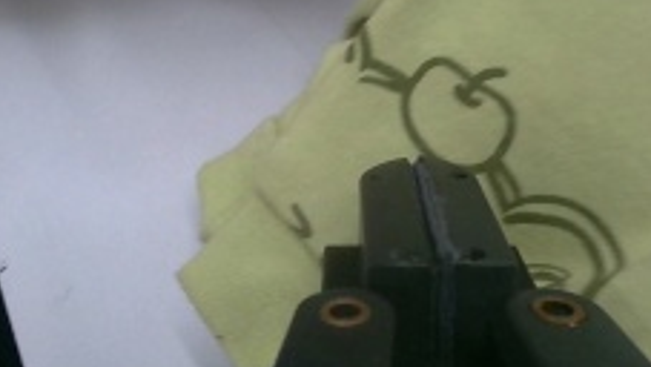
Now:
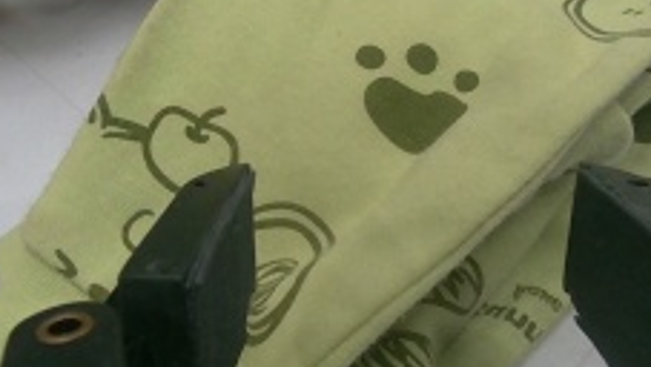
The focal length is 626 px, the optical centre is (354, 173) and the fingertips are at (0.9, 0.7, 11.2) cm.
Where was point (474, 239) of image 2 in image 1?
out of view
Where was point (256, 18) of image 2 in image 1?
out of view
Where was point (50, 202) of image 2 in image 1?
[291, 146]
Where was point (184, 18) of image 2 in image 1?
out of view
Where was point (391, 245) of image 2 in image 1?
out of view
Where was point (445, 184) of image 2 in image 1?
out of view
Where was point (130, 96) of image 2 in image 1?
[396, 36]
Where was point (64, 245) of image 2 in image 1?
[302, 199]
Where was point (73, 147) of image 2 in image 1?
[320, 86]
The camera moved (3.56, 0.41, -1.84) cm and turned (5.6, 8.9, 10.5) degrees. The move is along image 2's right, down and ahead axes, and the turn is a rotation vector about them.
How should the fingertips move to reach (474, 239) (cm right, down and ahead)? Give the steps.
Same point in image 1: out of view, so can't triangulate
Estimated depth ~ 11.8 cm
Right of the camera = (x - centre x) * depth / focal length = (474 - 354) * 11.8 / 626 = 2.3 cm
Down from the camera = (y - centre y) * depth / focal length = (239 - 173) * 11.8 / 626 = 1.2 cm
From the fingertips = (right, down, depth) - fingertips = (2.3, 1.2, 11.8) - (0.9, 0.7, 11.2) = (1.4, 0.5, 0.6) cm
Between the fingers? yes
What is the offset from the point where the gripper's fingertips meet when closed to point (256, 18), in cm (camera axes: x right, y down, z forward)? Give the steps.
Same point in image 1: out of view, so can't triangulate
Estimated depth ~ 14.8 cm
Right of the camera = (x - centre x) * depth / focal length = (256 - 354) * 14.8 / 626 = -2.3 cm
Down from the camera = (y - centre y) * depth / focal length = (18 - 173) * 14.8 / 626 = -3.7 cm
From the fingertips = (right, down, depth) - fingertips = (-2.3, -3.7, 14.8) - (0.9, 0.7, 11.2) = (-3.2, -4.4, 3.6) cm
Between the fingers? no
